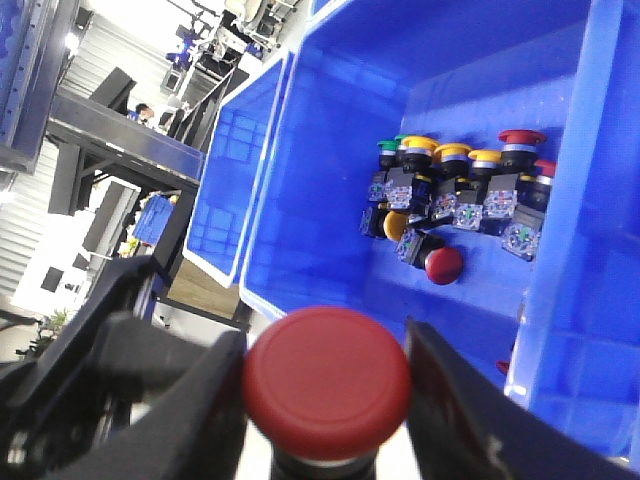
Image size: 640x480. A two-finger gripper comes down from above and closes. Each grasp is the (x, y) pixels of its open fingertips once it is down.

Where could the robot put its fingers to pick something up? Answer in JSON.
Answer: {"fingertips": [[444, 303], [458, 231]]}

